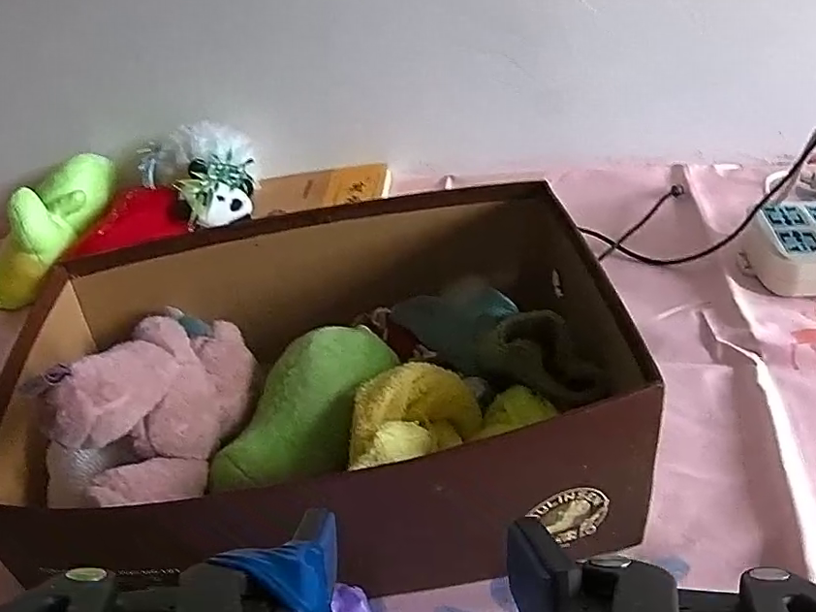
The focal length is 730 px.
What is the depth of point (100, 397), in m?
0.278
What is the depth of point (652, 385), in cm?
28.1
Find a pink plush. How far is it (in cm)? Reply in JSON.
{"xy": [172, 391], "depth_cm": 32.6}
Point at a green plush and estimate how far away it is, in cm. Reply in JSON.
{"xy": [296, 435], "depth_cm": 35.8}
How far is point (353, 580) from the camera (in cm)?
32.0
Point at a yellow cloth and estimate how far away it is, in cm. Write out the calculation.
Pixel: (425, 391)
Endpoints: (352, 425), (472, 395)
Size in pixels = √((472 - 352)² + (425 - 395)²) = 124 px
Physical size ≈ 6.4 cm
Depth = focal length × physical size / size in pixels = 730 × 6.4 / 124 = 37.7 cm
